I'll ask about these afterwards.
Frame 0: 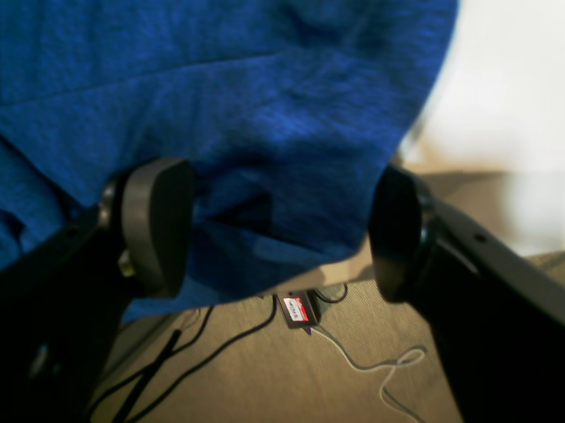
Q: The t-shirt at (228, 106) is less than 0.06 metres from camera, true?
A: no
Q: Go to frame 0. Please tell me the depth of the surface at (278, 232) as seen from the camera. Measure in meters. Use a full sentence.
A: The camera's distance to the surface at (278, 232) comes out to 0.102 metres.
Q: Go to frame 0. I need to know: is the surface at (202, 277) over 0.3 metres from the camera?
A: no
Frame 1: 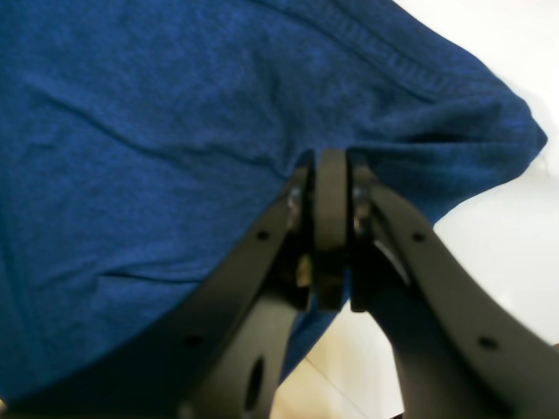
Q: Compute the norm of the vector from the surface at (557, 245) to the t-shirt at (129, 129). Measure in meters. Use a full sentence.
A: The 3D distance between the surface at (557, 245) and the t-shirt at (129, 129) comes to 0.238 metres.
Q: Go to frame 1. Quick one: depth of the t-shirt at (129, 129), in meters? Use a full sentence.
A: The range from the camera to the t-shirt at (129, 129) is 0.237 metres.
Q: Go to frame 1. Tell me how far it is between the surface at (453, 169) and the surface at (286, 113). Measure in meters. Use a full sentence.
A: The distance from the surface at (453, 169) to the surface at (286, 113) is 0.084 metres.
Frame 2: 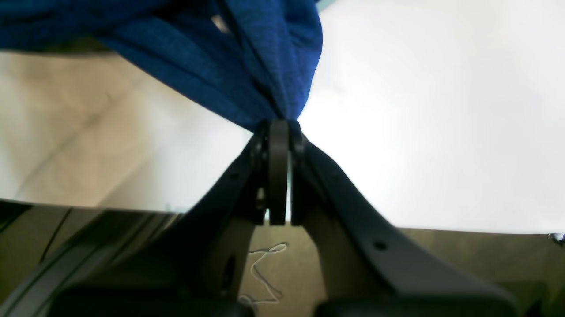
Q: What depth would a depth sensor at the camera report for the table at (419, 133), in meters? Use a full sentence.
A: From the viewpoint of this photo, the table at (419, 133) is 0.205 metres away.
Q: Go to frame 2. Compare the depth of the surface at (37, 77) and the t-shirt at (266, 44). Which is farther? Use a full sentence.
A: Of the surface at (37, 77) and the t-shirt at (266, 44), the more remote from the camera is the surface at (37, 77).
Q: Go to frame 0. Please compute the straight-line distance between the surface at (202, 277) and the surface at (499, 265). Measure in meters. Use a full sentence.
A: The 3D distance between the surface at (202, 277) and the surface at (499, 265) comes to 0.090 metres.
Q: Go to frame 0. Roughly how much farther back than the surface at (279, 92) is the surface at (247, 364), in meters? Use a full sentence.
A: The front-to-back separation from the surface at (279, 92) back to the surface at (247, 364) is 1.037 metres.
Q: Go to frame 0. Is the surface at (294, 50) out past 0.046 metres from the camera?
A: yes
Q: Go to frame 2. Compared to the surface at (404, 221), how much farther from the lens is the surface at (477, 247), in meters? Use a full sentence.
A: The range offset of the surface at (477, 247) beyond the surface at (404, 221) is 0.850 metres.
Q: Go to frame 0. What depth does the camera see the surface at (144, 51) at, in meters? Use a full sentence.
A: Measured from the camera, the surface at (144, 51) is 0.100 metres away.
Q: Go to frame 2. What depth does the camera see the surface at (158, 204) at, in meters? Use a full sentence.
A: Looking through the camera, the surface at (158, 204) is about 0.218 metres away.
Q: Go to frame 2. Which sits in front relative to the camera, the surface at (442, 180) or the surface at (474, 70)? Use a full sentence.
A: In the comparison between the surface at (442, 180) and the surface at (474, 70), the closer to the camera is the surface at (474, 70).
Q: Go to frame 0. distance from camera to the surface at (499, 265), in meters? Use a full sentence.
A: The camera's distance to the surface at (499, 265) comes out to 0.062 metres.
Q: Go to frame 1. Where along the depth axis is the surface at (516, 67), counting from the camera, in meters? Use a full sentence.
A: Relative to the camera, the surface at (516, 67) sits at a depth of 0.131 metres.
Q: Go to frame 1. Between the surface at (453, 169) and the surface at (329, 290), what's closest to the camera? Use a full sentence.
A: Between the surface at (453, 169) and the surface at (329, 290), the lens is nearest to the surface at (329, 290).
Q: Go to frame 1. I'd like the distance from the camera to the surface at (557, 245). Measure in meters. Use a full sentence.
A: From the lens, the surface at (557, 245) is about 0.146 metres away.
